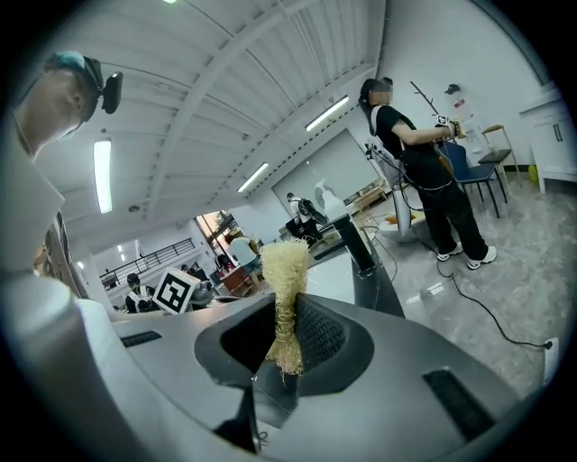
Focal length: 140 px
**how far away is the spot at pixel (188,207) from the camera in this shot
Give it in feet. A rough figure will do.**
About 11 ft.

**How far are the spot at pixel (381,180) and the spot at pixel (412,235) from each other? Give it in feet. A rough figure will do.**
The distance is about 11 ft.

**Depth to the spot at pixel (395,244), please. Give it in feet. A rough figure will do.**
5 ft, roughly.

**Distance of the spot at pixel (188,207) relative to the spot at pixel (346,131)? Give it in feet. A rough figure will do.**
It's about 18 ft.

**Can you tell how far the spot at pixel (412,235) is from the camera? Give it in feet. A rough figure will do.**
Its depth is about 4 ft.

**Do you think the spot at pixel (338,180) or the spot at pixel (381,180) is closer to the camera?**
The spot at pixel (381,180) is closer to the camera.

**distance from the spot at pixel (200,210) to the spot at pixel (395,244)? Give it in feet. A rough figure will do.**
~16 ft

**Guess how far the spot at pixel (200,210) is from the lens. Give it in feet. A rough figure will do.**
Roughly 13 ft.

